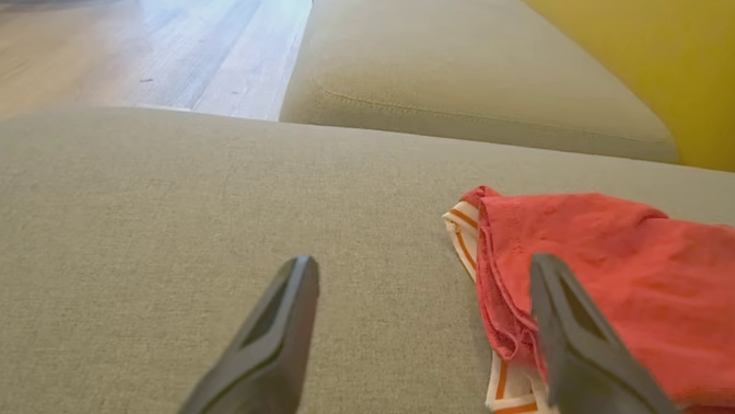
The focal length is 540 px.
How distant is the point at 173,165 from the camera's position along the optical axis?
39.3 centimetres

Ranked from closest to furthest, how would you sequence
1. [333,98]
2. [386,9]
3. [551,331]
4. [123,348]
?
[551,331]
[123,348]
[333,98]
[386,9]

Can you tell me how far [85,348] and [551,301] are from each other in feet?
0.747

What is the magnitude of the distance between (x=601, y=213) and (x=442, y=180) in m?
0.143

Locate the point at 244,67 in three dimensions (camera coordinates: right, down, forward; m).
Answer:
(-0.362, -0.416, 1.653)

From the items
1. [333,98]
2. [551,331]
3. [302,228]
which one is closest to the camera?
[551,331]

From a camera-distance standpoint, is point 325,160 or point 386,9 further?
point 386,9

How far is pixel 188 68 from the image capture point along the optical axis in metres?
1.583

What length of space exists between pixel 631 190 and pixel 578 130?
27.3cm

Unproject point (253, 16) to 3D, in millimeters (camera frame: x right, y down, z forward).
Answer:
(-438, -738, 2154)

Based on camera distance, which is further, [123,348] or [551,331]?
[123,348]

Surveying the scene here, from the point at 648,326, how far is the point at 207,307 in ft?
0.709

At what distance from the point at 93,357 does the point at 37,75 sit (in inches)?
55.24

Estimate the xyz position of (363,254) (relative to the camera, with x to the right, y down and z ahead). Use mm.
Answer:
(-2, 28, 320)

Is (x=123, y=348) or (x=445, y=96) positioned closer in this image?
(x=123, y=348)

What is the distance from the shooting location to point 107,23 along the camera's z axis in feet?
5.973

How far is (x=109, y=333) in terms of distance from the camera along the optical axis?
25.5 centimetres

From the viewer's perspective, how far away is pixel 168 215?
337 mm

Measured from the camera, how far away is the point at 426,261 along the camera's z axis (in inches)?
12.60

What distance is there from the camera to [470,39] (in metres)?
0.889

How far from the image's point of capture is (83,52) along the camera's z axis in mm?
1573

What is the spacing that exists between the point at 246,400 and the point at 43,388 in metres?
0.199

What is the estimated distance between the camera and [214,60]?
65.46 inches
